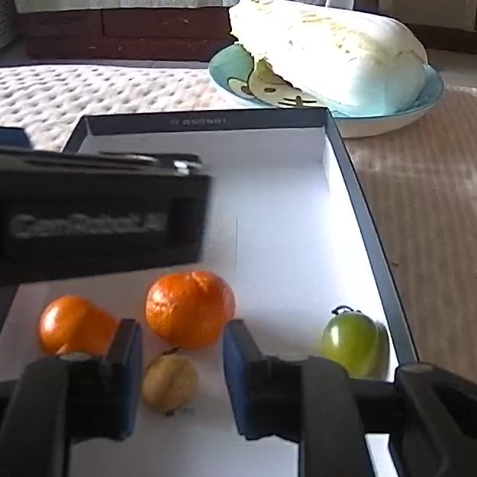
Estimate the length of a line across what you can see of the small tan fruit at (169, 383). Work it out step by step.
Physical span ≈ 2.7 cm
Edges: (146, 407), (192, 361)
Span in pixels = √((192 − 146)² + (407 − 361)²) = 65 px
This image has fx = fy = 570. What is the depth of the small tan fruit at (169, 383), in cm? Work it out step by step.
Depth = focal length × physical span ÷ span in pixels = 570 × 2.7 ÷ 65 = 23.7 cm
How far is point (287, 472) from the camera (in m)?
0.203
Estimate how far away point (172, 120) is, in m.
0.394
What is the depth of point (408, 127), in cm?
44.5
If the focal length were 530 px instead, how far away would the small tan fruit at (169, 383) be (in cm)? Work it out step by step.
Depth = focal length × physical span ÷ span in pixels = 530 × 2.7 ÷ 65 = 22.0 cm
